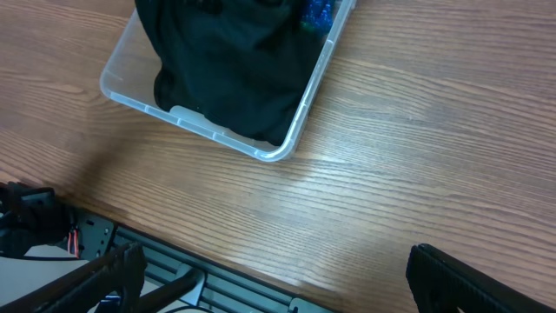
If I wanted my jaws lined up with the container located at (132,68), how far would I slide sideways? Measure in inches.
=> 8.2 left
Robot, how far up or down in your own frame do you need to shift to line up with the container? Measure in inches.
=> 0.7 up
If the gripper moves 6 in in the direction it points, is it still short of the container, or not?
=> Yes.
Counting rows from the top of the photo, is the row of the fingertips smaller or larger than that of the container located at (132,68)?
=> Larger.
